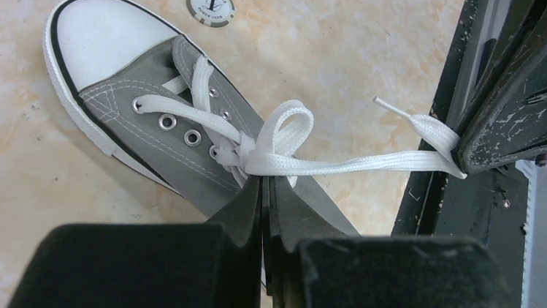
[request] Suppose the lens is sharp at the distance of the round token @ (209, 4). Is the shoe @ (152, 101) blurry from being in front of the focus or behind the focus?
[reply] In front of the focus
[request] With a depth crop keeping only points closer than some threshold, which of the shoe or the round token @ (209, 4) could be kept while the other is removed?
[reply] The shoe
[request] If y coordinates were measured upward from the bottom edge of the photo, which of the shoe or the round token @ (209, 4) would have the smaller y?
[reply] The shoe
